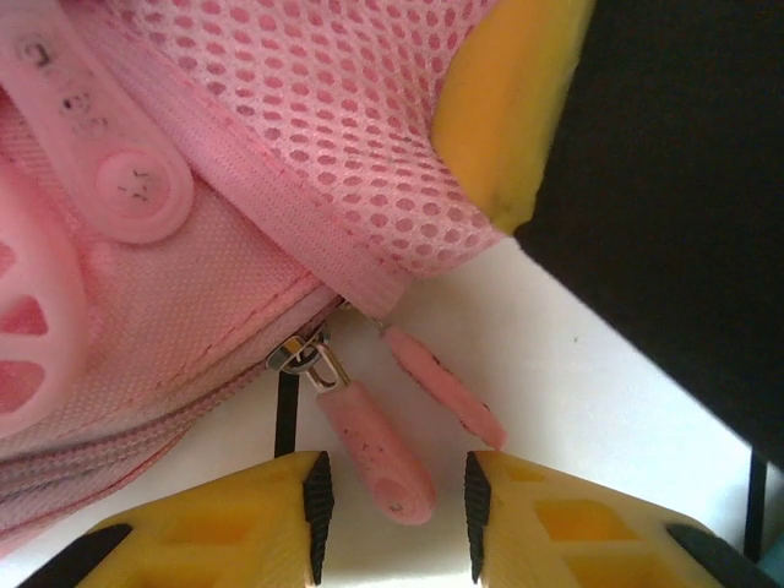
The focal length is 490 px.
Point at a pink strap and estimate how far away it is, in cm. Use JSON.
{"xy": [398, 480], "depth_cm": 8.7}
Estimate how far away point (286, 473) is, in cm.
7.9
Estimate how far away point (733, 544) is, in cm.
10.2
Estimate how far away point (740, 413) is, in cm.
3.7
